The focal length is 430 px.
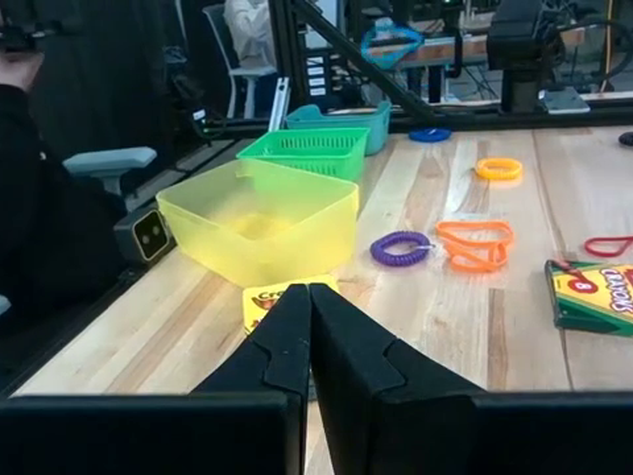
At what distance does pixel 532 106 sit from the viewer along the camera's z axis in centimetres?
67.2

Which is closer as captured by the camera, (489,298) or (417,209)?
(489,298)

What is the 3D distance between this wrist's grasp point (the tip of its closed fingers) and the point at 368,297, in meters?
0.253

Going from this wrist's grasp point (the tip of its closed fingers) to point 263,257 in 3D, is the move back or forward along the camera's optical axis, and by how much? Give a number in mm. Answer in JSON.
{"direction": "forward", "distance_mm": 233}

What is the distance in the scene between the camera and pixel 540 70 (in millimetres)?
640

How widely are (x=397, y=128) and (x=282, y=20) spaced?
25.9cm

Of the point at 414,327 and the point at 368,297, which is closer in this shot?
the point at 414,327

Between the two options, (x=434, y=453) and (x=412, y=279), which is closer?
(x=434, y=453)

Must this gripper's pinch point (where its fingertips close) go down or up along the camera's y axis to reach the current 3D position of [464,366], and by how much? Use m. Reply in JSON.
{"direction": "down", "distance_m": 0.065}

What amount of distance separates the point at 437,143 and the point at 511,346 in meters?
0.431

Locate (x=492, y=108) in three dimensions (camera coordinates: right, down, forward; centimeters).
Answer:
(28.1, -20.7, 71.5)

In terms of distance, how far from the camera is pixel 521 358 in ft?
0.946

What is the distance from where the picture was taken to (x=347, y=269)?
0.397 metres

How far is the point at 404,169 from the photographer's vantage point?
0.588 metres

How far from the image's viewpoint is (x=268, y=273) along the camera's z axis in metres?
0.357

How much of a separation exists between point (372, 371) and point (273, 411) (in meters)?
0.034

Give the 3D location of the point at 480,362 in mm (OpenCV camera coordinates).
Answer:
(106, 81, 288)

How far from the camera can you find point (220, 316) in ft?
1.162

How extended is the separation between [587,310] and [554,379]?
6.3 centimetres

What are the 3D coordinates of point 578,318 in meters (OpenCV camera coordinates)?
(0.174, 0.054, 0.302)

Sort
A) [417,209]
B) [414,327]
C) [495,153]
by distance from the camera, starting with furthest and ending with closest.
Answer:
1. [495,153]
2. [417,209]
3. [414,327]

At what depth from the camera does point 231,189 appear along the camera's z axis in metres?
0.489

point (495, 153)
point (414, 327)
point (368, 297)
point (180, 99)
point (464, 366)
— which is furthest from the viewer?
point (180, 99)

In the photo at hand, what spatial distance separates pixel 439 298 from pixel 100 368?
0.268 meters

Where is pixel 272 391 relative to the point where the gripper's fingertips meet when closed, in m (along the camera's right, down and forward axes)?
(-0.006, 0.002, -0.052)

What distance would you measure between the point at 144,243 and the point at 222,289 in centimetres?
10.4

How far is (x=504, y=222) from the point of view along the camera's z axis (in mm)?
439
